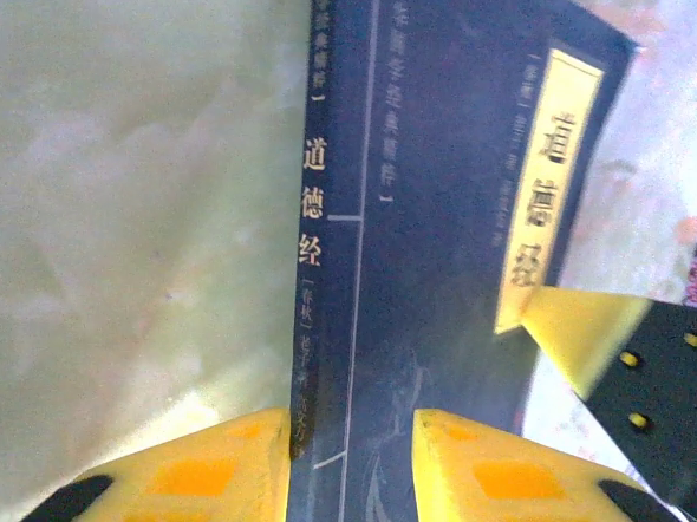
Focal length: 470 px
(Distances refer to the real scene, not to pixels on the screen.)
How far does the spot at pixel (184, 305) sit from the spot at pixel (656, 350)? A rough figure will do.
around 128 mm
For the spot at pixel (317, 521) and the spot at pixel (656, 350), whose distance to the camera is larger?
the spot at pixel (656, 350)
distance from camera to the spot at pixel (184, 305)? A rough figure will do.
around 94 mm
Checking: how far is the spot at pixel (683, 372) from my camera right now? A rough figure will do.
around 128 mm
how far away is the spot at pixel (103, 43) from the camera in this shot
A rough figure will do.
around 73 mm
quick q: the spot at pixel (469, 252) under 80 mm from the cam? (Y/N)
N
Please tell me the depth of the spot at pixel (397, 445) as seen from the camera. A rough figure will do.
around 120 mm
